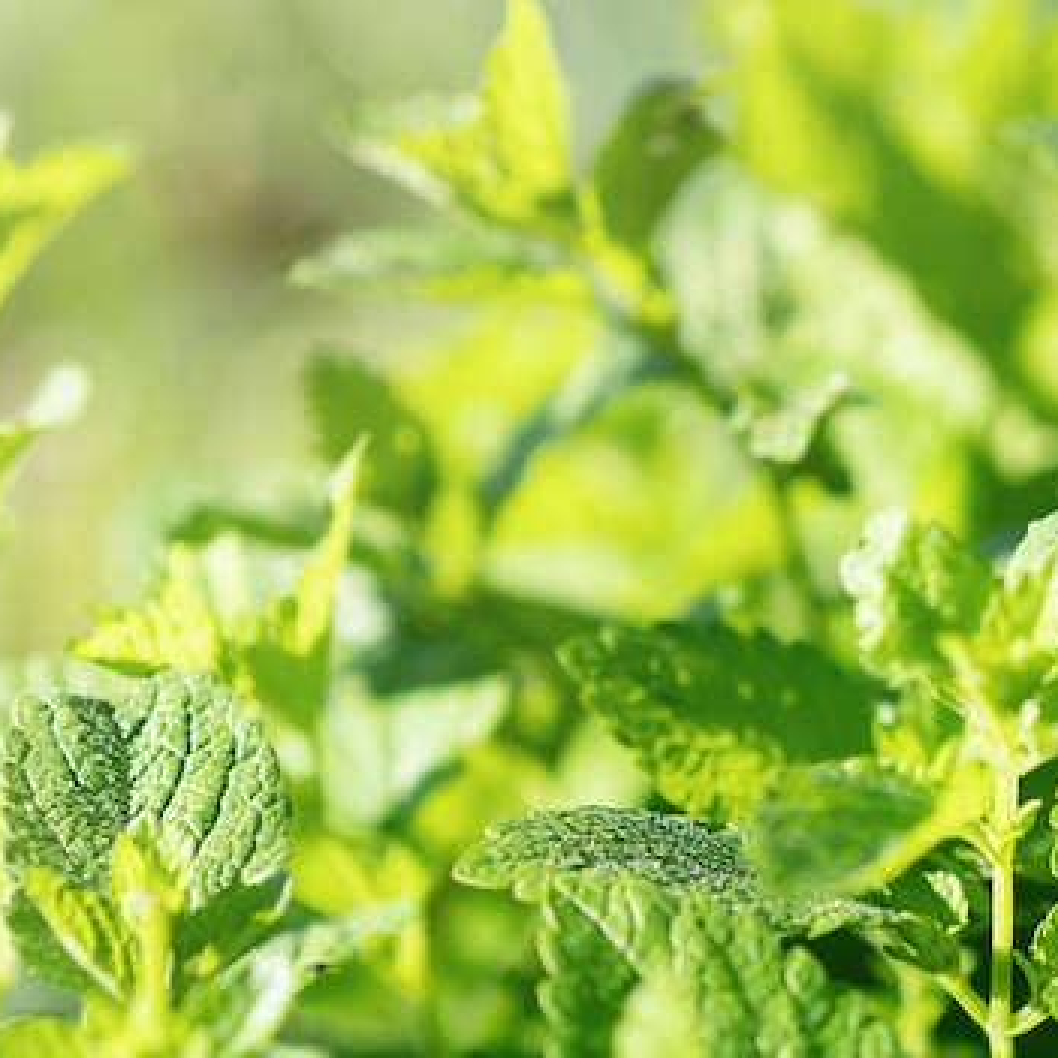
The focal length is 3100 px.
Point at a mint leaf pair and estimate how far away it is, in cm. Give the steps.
Pixel: (236, 640)
Edges: (73, 655), (348, 562)
Apparent size = sqrt((348 - 73)^2 + (655 - 562)^2) = 290 px
True size ≈ 4.2 cm
Distance from the camera = focal length * true size / apparent size = 3100 * 4.2 / 290 = 44.9 cm
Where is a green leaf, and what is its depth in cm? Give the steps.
Pixel: (646, 863)
Edges: (483, 839), (893, 914)
Apparent size = sqrt((893 - 483)^2 + (914 - 839)^2) = 417 px
True size ≈ 5.3 cm
Distance from the camera = focal length * true size / apparent size = 3100 * 5.3 / 417 = 39.4 cm
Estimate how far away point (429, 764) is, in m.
0.495
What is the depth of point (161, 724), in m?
0.413
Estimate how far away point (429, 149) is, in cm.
50.4
